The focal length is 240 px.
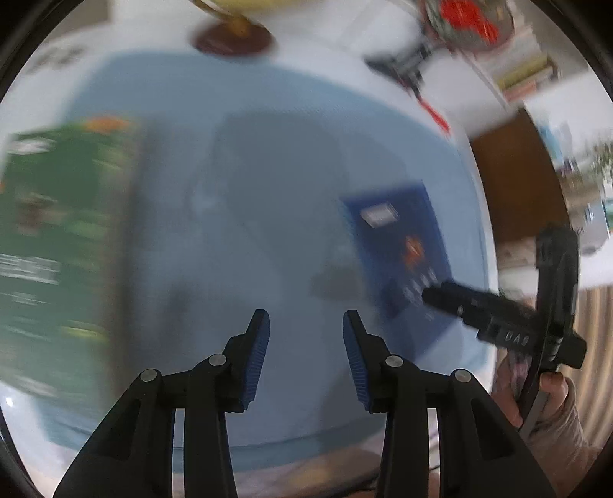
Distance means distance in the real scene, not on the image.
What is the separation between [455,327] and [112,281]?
1.390 ft

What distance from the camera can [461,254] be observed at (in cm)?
33.3

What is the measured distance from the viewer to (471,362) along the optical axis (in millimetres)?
311

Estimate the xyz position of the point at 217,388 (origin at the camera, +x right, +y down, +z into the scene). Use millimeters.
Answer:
(-27, 43, 63)

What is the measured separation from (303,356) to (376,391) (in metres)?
0.141

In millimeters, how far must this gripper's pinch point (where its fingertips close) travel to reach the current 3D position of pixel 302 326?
75

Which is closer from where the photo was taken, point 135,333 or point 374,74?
point 135,333

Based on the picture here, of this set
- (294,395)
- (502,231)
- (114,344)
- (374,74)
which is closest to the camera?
(114,344)

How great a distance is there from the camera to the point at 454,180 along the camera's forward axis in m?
0.372

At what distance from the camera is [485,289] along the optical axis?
363mm

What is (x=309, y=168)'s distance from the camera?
23.3 centimetres

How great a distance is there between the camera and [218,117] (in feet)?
0.657

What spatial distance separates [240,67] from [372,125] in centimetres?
20.1

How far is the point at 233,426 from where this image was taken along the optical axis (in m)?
0.157

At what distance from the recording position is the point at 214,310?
17.2 cm

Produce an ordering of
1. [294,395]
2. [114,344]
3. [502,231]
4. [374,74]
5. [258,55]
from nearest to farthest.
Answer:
[114,344]
[294,395]
[258,55]
[374,74]
[502,231]

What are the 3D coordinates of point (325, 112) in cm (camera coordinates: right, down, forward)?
(2.7, -18.1, 26.0)

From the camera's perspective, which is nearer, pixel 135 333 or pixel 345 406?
pixel 135 333

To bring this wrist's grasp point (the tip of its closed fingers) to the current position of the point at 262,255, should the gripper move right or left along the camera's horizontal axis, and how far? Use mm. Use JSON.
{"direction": "left", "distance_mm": 34}

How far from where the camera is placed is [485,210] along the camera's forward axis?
431 mm

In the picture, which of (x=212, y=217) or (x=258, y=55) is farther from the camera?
(x=258, y=55)

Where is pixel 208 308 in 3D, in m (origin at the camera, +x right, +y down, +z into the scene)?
(-0.074, 0.042, 0.171)

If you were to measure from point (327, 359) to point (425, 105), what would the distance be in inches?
21.28

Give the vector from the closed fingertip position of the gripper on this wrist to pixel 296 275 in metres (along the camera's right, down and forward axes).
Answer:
(-0.006, -0.017, 0.076)

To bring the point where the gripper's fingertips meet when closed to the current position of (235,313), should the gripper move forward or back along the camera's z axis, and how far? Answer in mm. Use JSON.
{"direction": "forward", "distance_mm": 48}

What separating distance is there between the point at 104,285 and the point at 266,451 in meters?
0.202

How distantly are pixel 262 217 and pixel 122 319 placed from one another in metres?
0.149
